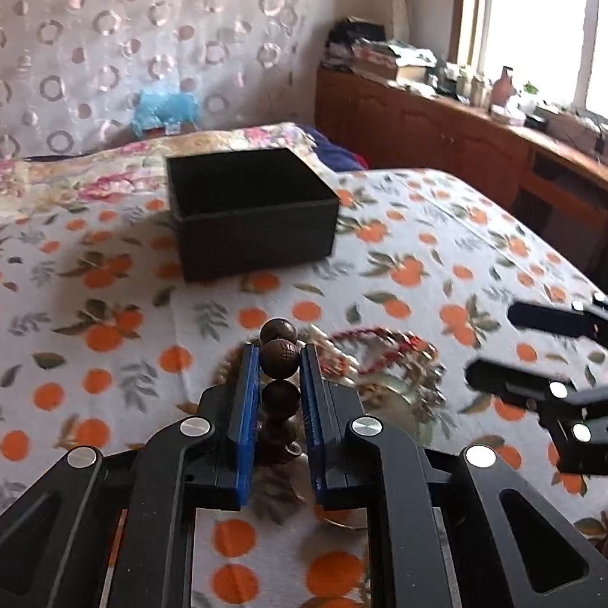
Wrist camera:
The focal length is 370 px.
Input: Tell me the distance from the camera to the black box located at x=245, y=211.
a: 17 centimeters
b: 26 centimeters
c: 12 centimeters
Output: b
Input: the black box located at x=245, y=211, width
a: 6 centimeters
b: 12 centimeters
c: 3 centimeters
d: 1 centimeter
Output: b
